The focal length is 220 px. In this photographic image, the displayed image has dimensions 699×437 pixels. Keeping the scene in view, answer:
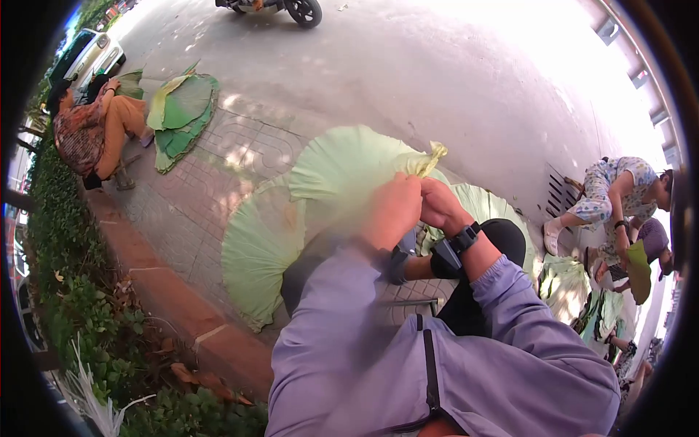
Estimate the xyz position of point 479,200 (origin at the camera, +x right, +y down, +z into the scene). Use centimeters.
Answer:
(56.9, -8.2, 84.3)

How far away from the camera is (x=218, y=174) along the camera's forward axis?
3.053 feet

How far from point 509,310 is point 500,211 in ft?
2.31

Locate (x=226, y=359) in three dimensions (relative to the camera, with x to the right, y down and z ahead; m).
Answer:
(-0.407, 0.469, 0.564)

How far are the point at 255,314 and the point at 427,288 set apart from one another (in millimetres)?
730

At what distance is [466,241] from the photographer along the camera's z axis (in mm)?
368

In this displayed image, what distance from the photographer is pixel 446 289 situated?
0.84 m

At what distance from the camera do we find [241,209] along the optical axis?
890mm

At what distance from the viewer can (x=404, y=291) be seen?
2.816 ft

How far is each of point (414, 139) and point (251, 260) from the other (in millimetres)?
928

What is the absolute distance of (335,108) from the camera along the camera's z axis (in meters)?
1.02

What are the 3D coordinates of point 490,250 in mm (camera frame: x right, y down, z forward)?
(274, 58, 361)

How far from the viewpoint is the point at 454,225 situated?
391 mm

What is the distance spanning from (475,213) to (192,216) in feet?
4.20

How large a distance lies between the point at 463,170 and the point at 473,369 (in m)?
1.01

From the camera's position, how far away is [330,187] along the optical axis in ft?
2.99

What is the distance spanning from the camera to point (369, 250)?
327 millimetres

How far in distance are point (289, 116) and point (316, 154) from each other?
0.26 metres

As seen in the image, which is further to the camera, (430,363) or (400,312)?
(400,312)
